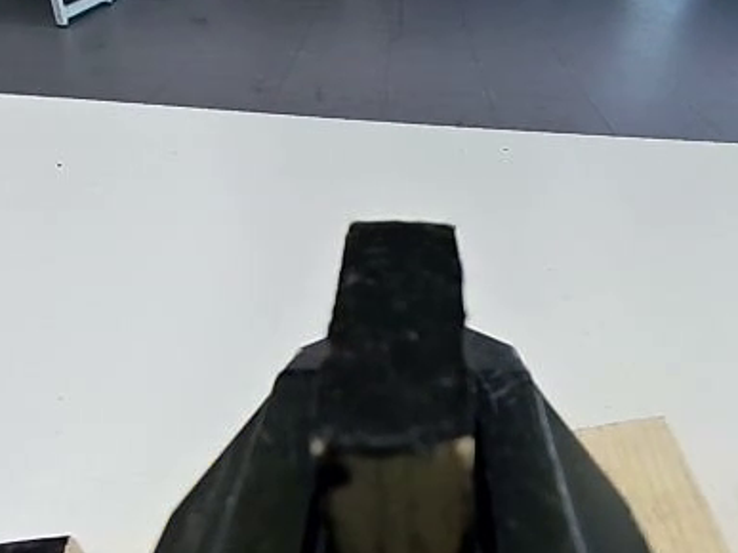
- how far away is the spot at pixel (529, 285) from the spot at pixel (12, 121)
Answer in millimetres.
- Around 369 millimetres, point to point.
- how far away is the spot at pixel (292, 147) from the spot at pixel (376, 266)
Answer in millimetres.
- Around 341 millimetres, point to point.
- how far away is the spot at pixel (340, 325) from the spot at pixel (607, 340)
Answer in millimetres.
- Around 211 millimetres, point to point.
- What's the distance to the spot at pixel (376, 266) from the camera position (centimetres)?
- About 7.5 centimetres.
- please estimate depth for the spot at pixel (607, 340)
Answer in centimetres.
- Depth: 24.7 centimetres.
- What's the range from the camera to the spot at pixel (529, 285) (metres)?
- Somewhere near 0.281 metres.
